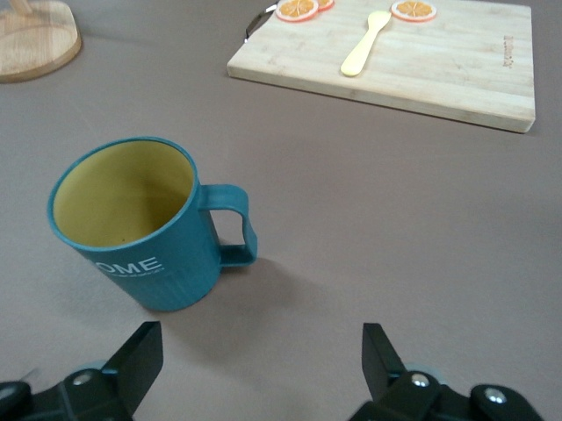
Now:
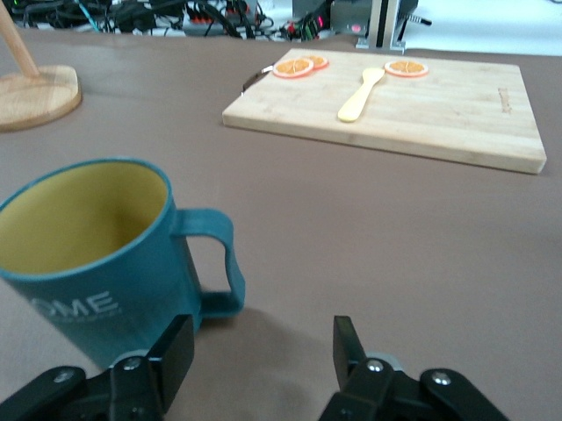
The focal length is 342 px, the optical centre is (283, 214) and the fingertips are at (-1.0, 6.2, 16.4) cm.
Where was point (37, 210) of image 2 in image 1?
[82, 185]
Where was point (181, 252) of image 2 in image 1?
[206, 221]
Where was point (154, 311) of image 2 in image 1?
[187, 267]
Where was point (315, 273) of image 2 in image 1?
[318, 227]
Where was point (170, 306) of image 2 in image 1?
[198, 262]
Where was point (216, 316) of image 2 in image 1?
[233, 265]
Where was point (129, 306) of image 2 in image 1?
[169, 265]
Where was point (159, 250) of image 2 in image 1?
[190, 222]
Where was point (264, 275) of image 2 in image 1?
[272, 229]
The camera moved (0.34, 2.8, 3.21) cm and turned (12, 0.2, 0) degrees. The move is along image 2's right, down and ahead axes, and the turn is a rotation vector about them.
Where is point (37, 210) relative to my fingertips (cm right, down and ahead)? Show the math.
Match in image 1: (82, 185)
Lens distortion: small
Corrected for the turn = (82, 185) rotated by (-12, -0.2, 0) degrees = (80, 257)
Shift in y = 257 − 210 = 47 px
Pixels from centre = 257 − 214 = 43 px
Depth = (focal length × move down − pixels from centre × move ahead) ÷ shift = (342 × 2.8 − 43 × 3.21) ÷ 47 = (957.6 − 138.03) ÷ 47 = 819.57 ÷ 47 = 17.4 cm
Right of the camera ≈ -12.7 cm
Down from the camera ≈ -0.2 cm
Offset = (right, down, depth) − fingertips = (-12.7, -0.2, 17.4) − (-1.0, 6.2, 16.4) = (-11.7, -6.4, 1.0) cm
Would closing now pinch that exact spot? no
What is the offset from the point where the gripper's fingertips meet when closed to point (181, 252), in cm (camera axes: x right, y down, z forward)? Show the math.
Match in image 1: (206, 221)
Lens distortion: small
Corrected for the turn = (206, 221) rotated by (-12, -0.2, 0) degrees = (203, 294)
Shift in y = 294 − 252 = 42 px
Pixels from centre = 294 − 214 = 80 px
Depth = (focal length × move down − pixels from centre × move ahead) ÷ shift = (342 × 2.8 − 80 × 3.21) ÷ 42 = (957.6 − 256.8) ÷ 42 = 700.8 ÷ 42 = 16.7 cm
Right of the camera = (x − centre x) × depth ÷ focal length = (181 − 283) × 16.7 ÷ 342 = -5.0 cm
Down from the camera = (y − centre y) × depth ÷ focal length = (252 − 214) × 16.7 ÷ 342 = 1.9 cm
Offset = (right, down, depth) − fingertips = (-5.0, 1.9, 16.7) − (-1.0, 6.2, 16.4) = (-4.0, -4.3, 0.3) cm
Would closing now pinch that exact spot? no
